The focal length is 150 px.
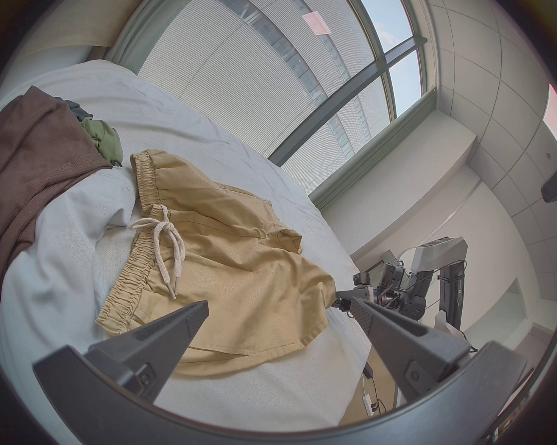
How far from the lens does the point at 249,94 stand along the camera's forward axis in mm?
967

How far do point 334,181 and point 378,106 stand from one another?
1119 mm

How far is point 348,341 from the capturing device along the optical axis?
14.09 inches

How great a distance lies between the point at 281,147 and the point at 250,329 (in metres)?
1.558

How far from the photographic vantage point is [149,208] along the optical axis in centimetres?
17.8

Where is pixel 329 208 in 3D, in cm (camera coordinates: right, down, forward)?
(75.3, -20.5, 223.1)

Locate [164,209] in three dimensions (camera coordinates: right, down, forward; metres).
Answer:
(-0.157, -0.018, 0.183)

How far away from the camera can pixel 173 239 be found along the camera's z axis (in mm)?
179

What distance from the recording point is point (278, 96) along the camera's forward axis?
1077 millimetres

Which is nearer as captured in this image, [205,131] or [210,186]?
[210,186]

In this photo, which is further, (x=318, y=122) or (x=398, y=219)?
(x=398, y=219)

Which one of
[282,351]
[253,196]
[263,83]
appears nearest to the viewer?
[282,351]

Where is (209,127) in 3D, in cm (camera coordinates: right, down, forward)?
(-36.4, -50.2, 69.8)

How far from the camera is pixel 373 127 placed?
1.613 m

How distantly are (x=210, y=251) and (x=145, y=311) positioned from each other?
0.444ft

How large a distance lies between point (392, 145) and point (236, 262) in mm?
2568

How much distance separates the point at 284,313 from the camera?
276 mm

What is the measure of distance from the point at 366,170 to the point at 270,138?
1.465m

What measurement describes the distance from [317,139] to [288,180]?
61.2 cm

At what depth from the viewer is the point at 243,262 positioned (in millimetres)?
270

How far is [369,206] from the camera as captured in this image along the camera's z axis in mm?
1942

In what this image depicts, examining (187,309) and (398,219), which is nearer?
(187,309)

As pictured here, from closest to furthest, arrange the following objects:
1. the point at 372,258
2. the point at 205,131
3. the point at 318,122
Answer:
the point at 205,131
the point at 318,122
the point at 372,258
